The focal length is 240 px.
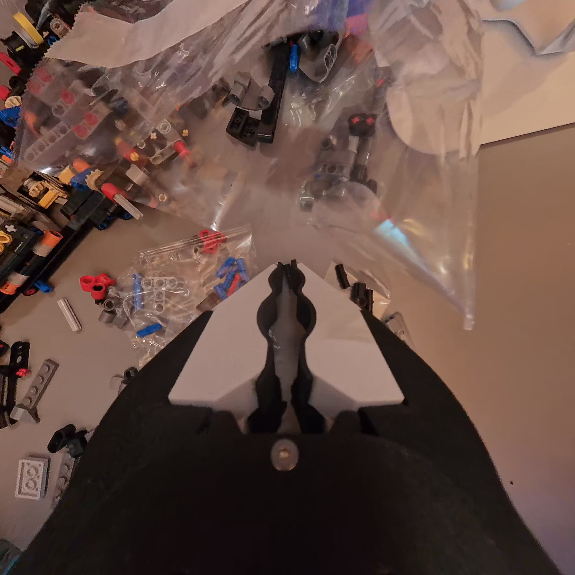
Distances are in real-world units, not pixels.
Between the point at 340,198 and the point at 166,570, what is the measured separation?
0.165 metres

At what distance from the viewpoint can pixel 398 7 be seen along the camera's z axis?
14.7 cm

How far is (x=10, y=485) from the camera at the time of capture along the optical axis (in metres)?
0.161

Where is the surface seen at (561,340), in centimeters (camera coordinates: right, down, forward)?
(17.5, 3.4, 15.4)

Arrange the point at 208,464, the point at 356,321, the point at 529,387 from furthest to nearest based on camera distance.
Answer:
the point at 529,387, the point at 356,321, the point at 208,464

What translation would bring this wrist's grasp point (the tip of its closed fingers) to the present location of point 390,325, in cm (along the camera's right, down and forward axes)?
(6.6, 4.0, 0.4)

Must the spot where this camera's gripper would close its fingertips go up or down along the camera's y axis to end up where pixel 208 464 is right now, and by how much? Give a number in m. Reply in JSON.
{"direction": "down", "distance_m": 0.050}

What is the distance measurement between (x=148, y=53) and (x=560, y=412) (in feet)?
1.014

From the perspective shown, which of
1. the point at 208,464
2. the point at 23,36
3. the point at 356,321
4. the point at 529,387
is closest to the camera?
the point at 208,464

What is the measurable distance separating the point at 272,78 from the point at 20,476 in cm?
29.6

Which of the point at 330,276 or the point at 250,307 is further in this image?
the point at 330,276

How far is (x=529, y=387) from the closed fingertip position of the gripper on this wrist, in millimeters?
173

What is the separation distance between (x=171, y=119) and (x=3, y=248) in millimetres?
119

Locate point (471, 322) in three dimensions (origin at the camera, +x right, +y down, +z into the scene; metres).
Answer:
(0.116, 0.022, 0.152)

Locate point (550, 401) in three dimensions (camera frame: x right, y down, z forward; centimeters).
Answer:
(16.7, 7.2, 15.3)

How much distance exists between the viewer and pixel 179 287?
0.518ft

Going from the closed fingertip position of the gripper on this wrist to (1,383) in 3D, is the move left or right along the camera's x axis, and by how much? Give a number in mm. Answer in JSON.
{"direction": "left", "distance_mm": 185}

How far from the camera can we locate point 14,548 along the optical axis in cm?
15.8

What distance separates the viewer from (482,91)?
0.507 ft

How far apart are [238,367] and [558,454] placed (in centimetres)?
21.9

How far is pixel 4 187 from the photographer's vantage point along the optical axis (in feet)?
0.470

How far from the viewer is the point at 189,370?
0.071 m

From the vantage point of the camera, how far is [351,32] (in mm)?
147

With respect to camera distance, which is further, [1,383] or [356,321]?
[1,383]

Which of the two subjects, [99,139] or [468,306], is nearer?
[99,139]

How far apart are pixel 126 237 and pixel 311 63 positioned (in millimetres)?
162

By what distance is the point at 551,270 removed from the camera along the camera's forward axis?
155 mm
